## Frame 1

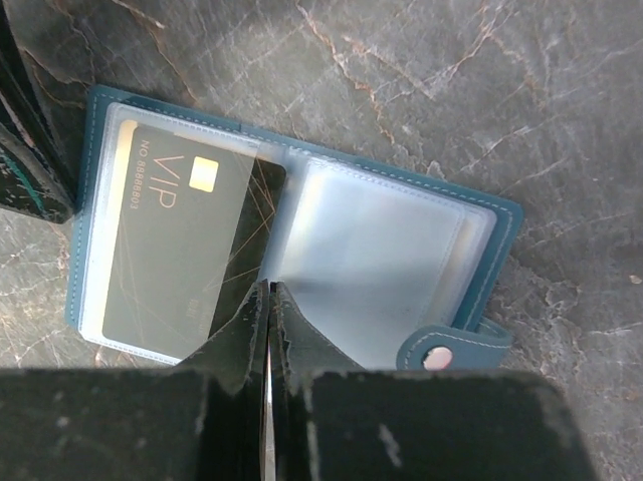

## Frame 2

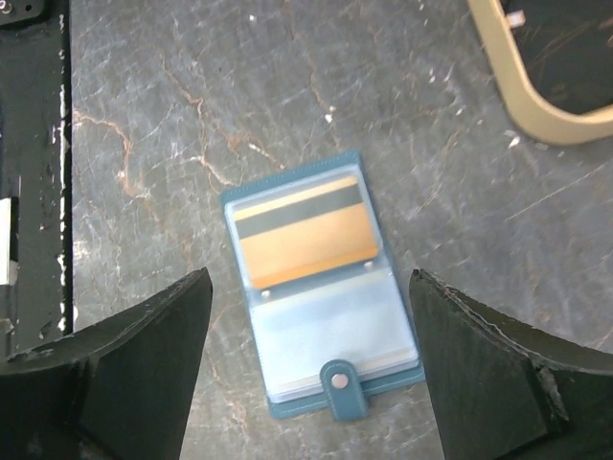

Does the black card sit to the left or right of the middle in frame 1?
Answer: left
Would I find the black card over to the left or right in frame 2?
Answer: right
